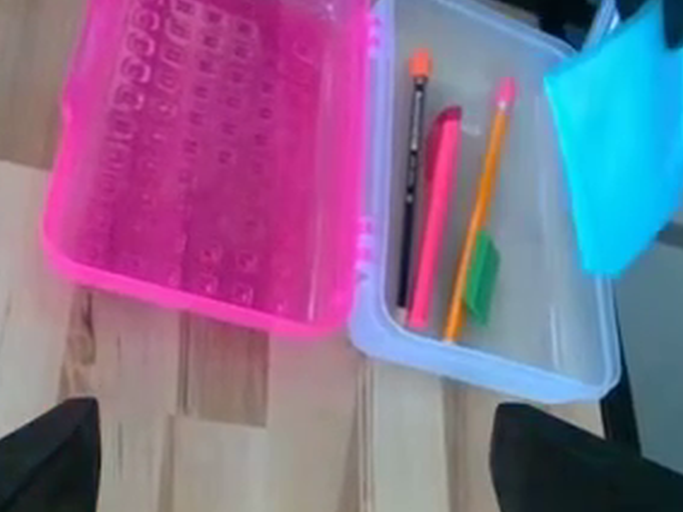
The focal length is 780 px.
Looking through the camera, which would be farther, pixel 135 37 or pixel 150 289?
pixel 135 37

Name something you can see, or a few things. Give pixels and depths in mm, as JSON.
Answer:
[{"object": "pink lid", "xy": [215, 150], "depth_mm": 381}, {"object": "small green eraser", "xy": [482, 280], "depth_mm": 409}, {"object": "orange pencil", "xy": [484, 179], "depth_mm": 451}, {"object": "pink pen", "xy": [438, 222], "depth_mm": 408}]

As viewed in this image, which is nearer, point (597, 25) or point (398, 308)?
point (398, 308)

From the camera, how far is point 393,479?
349 millimetres

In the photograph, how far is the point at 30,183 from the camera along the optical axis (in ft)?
1.09

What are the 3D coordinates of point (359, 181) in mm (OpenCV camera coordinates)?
(7, -34, 371)

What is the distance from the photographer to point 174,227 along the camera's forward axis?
35.2cm

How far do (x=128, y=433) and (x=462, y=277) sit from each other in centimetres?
18.8

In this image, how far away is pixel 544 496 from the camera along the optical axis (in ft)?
0.31

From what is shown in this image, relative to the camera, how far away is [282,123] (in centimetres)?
40.8

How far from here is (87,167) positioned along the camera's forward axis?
1.127ft

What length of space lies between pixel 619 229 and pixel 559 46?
23.0 centimetres

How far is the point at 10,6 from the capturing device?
37.2 centimetres

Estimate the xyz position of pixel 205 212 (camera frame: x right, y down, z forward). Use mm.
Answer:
(-65, -20, 364)

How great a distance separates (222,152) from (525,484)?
0.31 metres

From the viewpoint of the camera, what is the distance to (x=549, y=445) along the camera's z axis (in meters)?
0.09

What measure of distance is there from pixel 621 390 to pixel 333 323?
0.600 ft

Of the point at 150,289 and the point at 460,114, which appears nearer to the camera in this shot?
the point at 150,289
